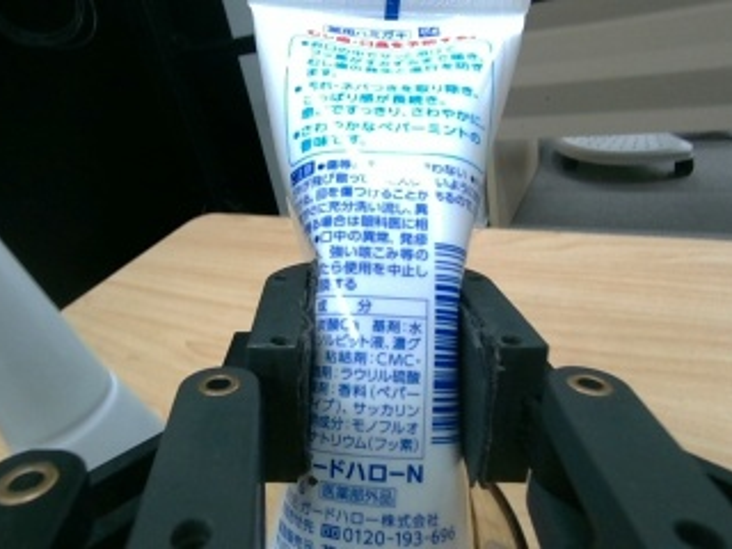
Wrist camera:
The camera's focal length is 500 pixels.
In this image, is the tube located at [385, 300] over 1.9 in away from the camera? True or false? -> True
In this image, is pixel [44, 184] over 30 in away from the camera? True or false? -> True
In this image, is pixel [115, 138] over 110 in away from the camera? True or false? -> False
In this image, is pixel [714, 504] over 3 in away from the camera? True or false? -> False
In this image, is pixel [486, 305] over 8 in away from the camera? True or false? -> False
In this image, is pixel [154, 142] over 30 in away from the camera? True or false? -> True
